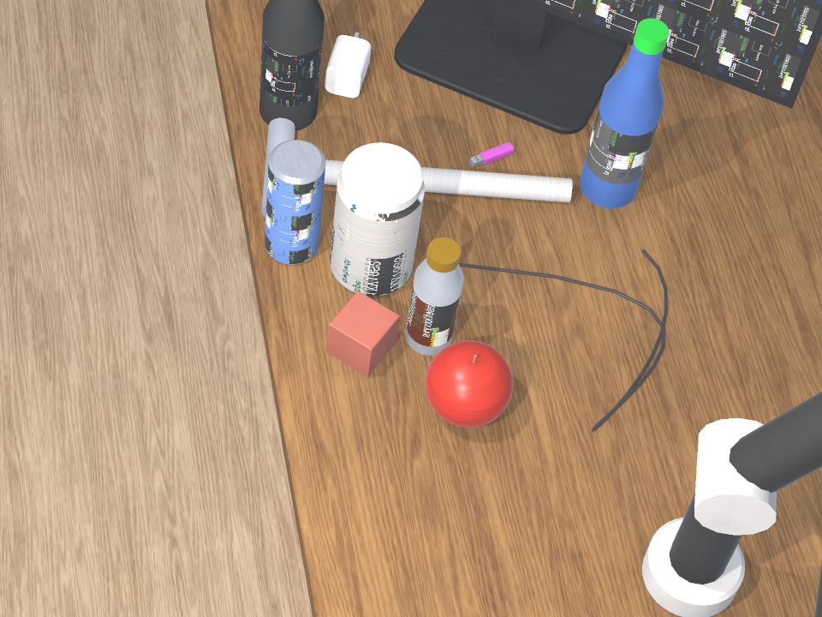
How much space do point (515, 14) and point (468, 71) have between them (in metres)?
0.077

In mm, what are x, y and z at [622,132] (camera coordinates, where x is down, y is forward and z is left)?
(-170, 1801, -205)

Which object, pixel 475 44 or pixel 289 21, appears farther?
pixel 475 44

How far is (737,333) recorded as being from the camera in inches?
71.77

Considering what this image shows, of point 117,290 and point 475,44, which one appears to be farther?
point 117,290

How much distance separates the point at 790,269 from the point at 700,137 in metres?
0.183

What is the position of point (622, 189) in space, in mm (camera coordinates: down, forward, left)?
(-119, 1873, -212)

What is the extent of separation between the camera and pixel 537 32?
1979mm

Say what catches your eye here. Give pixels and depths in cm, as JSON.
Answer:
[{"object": "can", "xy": [294, 201], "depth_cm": 173.3}, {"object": "plug", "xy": [492, 154], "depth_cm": 190.9}]

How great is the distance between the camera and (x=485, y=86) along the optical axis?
1.961 m

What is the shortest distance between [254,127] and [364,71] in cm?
12.9

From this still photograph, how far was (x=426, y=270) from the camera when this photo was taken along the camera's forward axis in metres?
1.688

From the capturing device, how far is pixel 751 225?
1901 millimetres

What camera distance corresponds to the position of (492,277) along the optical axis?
1.834 m

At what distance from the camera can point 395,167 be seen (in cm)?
171.4

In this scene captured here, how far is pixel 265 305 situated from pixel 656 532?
433 mm

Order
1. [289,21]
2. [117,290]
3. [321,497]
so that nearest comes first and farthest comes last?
[321,497] < [289,21] < [117,290]

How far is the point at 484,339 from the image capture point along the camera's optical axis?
1.791 m
